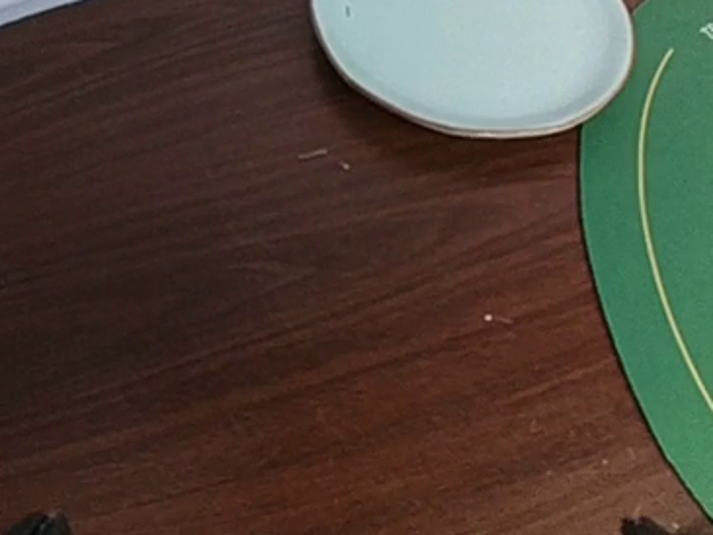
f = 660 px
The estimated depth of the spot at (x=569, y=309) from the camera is 0.317 metres.
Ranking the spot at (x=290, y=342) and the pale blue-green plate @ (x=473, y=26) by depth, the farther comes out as the pale blue-green plate @ (x=473, y=26).
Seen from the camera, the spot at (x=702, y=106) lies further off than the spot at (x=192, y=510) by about 0.090 metres.
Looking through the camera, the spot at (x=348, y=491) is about 0.283 metres away.
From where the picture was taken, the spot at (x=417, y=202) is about 0.340 metres away.
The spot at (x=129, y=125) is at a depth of 0.359 metres.
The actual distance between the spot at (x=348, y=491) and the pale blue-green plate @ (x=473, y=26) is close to 0.277 metres.
